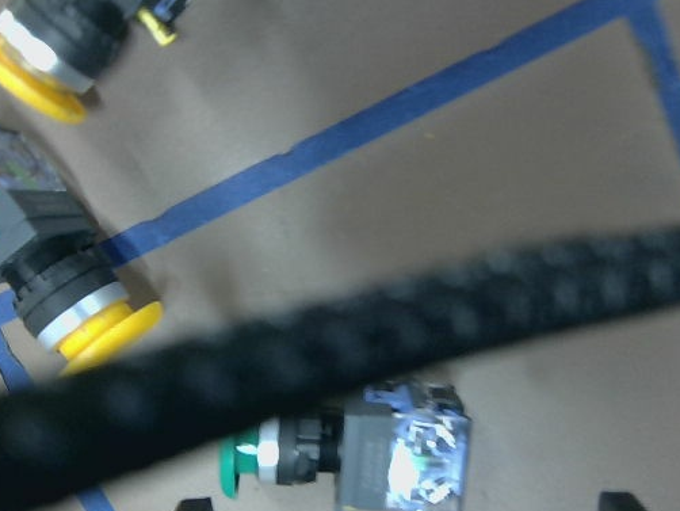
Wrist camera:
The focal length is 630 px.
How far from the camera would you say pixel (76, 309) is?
Approximately 7.8 inches
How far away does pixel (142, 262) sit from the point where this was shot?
Approximately 8.4 inches
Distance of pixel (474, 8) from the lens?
Approximately 7.5 inches
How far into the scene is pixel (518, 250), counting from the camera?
Approximately 8.1 inches
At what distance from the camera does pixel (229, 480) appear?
Approximately 8.3 inches
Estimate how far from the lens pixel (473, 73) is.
Approximately 7.7 inches
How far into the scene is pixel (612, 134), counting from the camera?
Approximately 7.8 inches
